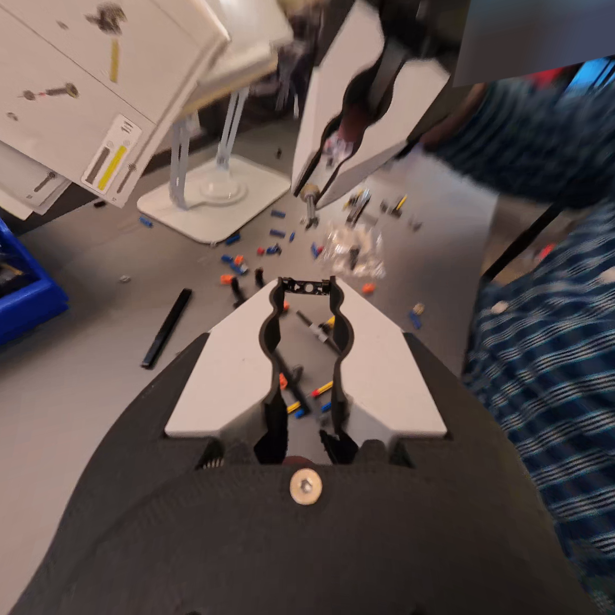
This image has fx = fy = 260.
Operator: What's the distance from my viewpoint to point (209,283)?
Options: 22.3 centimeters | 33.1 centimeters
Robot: 33.1 centimeters
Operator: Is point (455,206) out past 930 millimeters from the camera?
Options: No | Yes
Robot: No
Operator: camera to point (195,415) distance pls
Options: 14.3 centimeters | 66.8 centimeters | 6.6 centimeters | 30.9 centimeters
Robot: 6.6 centimeters
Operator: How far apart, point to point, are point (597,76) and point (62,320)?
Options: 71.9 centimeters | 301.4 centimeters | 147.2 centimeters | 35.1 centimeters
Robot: 301.4 centimeters
